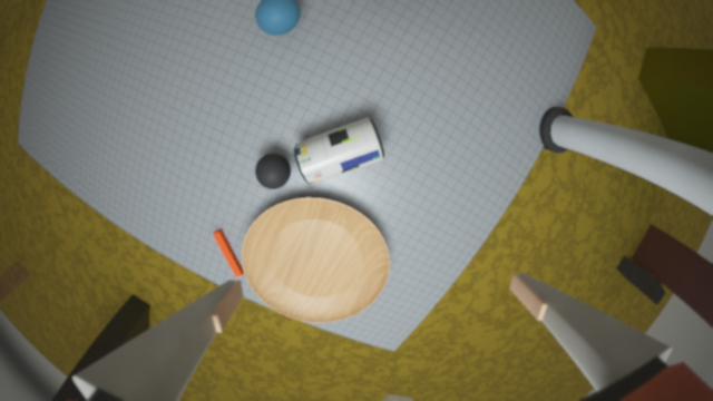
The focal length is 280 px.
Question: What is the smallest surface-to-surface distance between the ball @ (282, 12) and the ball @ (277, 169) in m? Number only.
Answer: 0.180

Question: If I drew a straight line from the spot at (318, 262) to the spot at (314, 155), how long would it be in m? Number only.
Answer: 0.219

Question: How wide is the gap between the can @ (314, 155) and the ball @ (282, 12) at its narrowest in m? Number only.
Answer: 0.162

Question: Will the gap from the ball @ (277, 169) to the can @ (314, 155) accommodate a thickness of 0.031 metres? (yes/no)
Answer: No

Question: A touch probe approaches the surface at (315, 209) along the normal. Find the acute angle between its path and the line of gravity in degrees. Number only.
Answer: 24

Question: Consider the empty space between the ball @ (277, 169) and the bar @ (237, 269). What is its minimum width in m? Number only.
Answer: 0.136

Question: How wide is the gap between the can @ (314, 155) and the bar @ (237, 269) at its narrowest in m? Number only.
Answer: 0.200

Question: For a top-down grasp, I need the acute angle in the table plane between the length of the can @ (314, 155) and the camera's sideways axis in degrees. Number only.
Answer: 19

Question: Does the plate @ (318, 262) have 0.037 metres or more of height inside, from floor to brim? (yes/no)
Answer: No

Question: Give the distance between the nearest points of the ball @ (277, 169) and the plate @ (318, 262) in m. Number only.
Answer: 0.024

